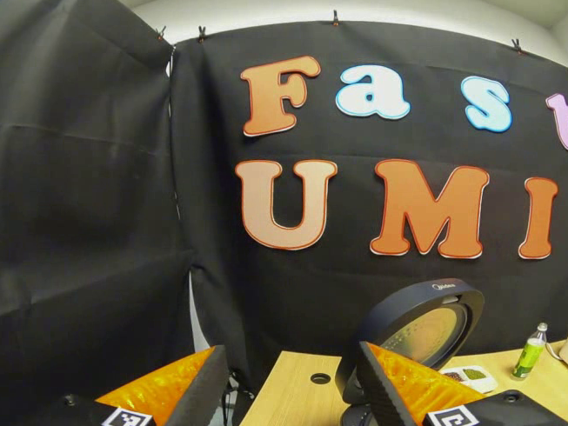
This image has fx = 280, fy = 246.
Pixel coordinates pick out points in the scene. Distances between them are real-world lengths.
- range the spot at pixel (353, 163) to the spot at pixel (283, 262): 422 millimeters
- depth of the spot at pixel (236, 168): 926 millimeters
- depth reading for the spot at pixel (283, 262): 894 millimeters
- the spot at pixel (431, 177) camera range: 746 millimeters
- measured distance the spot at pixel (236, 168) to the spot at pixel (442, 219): 689 millimeters
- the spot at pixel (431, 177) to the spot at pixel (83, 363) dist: 1107 millimeters
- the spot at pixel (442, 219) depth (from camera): 738 millimeters
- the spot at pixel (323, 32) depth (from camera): 825 millimeters
